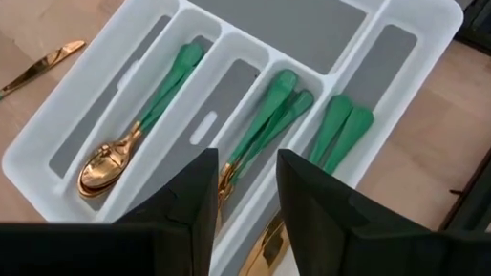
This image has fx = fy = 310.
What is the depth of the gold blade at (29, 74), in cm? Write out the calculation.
True span: about 12.8 cm
Edge pixels: (1, 94), (80, 40)
Apparent span = sqrt((80 - 1)^2 + (94 - 40)^2) = 96 px
Depth = focal length * true span / apparent span = 310 * 12.8 / 96 = 41.3 cm
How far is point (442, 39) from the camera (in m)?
0.271
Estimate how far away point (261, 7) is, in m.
0.366
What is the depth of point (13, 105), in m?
0.402
